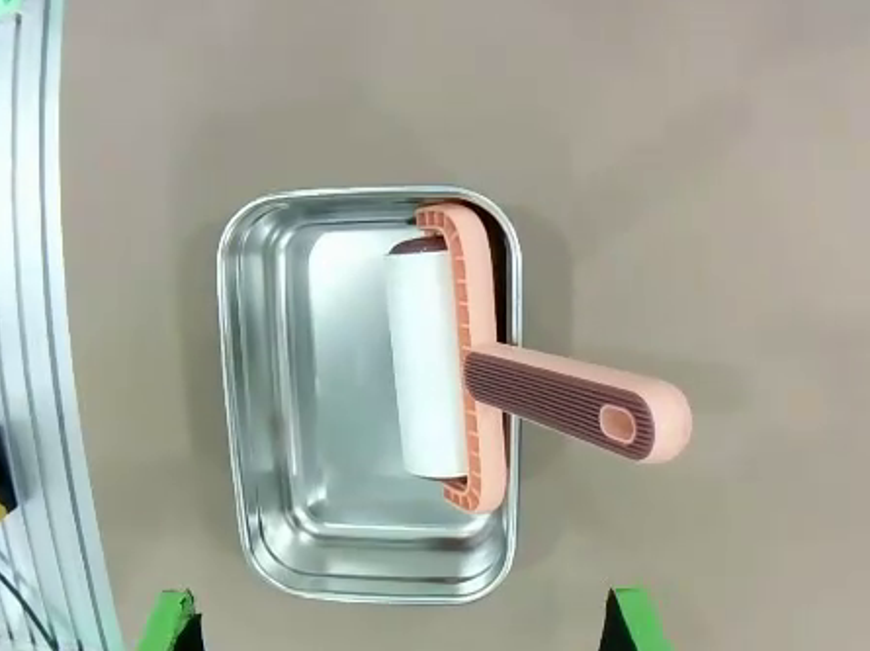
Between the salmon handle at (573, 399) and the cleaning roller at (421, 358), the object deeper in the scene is the cleaning roller.
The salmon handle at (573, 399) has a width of 2.4cm.
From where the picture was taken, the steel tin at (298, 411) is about 35.7cm away.
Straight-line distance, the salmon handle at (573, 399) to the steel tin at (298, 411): 17.5cm.
